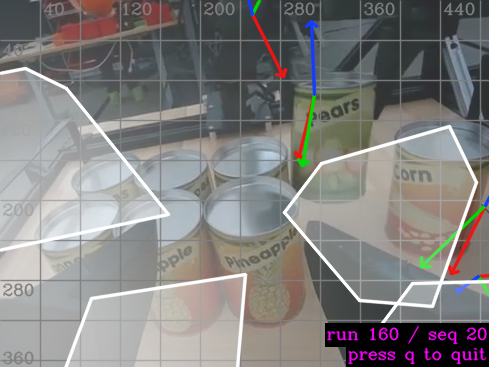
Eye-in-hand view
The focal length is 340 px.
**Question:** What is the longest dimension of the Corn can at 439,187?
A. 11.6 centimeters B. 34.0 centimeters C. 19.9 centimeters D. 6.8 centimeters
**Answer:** A

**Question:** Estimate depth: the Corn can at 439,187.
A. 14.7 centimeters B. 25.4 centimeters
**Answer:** B

